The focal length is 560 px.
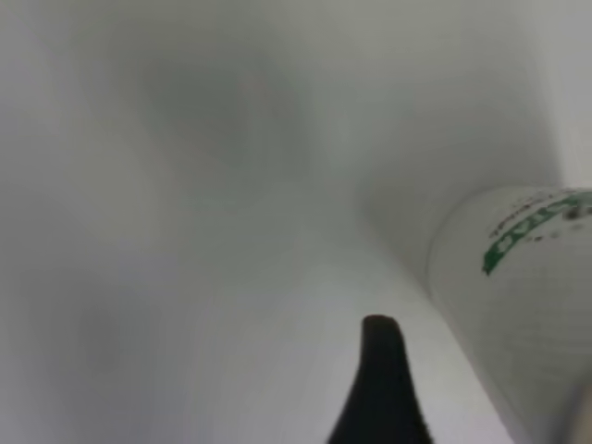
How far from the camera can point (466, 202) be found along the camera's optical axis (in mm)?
229

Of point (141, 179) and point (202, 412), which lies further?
point (202, 412)

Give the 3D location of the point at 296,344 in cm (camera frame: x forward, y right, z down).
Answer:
(24.1, -0.2, 4.9)

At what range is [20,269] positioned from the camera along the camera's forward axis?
0.224 meters

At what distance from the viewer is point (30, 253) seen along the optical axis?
0.223 metres

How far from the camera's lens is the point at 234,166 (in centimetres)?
22.4

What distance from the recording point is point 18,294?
0.225 metres

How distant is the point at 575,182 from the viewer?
0.238 meters

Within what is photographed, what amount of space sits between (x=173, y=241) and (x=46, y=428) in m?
0.095

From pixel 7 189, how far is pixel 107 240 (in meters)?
0.041

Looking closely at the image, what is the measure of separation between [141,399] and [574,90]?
0.715 feet

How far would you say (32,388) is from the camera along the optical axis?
233mm

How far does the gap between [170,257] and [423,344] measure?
11.4 cm

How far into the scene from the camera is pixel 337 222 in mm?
232

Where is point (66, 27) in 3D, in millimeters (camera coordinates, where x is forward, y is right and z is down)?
(207, -85, -73)

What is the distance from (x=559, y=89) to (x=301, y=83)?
10.4cm

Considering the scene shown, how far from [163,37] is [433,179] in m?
0.118

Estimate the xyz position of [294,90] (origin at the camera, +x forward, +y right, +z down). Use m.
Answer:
(0.220, -0.003, -0.054)

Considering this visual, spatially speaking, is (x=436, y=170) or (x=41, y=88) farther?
(x=436, y=170)

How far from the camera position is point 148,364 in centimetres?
23.6
